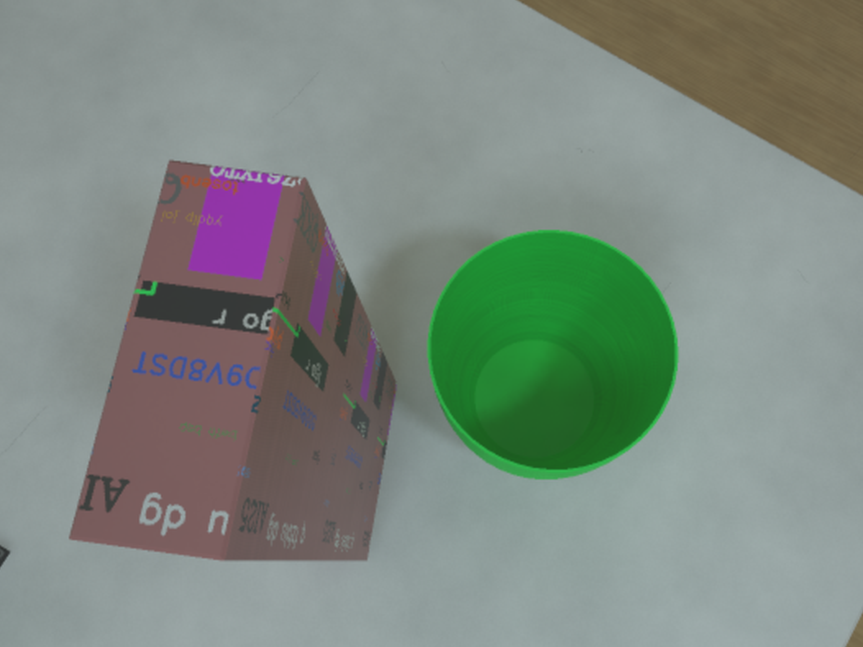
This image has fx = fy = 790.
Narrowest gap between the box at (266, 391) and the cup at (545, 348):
1.9 cm
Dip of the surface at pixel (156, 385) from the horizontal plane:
0°
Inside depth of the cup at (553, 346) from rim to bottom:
8.7 cm
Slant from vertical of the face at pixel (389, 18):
90°
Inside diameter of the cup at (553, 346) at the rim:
8.3 cm
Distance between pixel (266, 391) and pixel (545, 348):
21.3 cm
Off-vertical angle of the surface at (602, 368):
20°
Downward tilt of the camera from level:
73°
